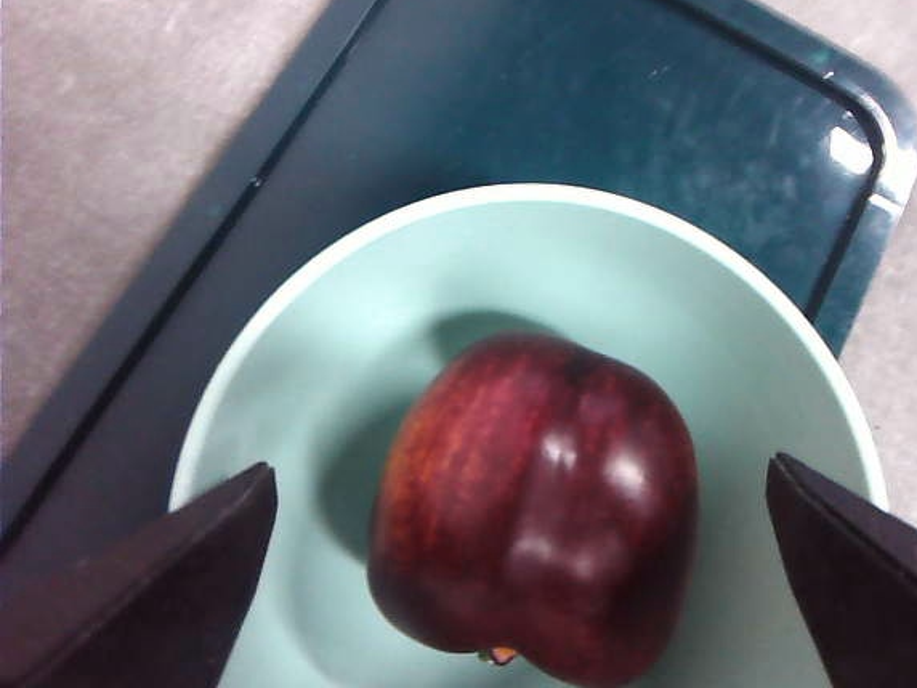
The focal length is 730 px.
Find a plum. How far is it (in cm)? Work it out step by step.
Pixel: (537, 512)
Opposite edges: (385, 466), (693, 542)
Size in the image = √((693 − 385)² + (542 − 466)²) = 317 px
Physical size ≈ 6.2 cm
Depth = focal length × physical size ÷ size in the image = 730 × 6.2 ÷ 317 = 14.3 cm
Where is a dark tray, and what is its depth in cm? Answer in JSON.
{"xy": [561, 64], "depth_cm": 20.7}
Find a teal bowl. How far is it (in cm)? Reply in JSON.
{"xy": [481, 263], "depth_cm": 16.3}
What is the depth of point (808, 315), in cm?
19.7
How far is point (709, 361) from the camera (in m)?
0.160
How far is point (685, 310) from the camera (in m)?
0.159
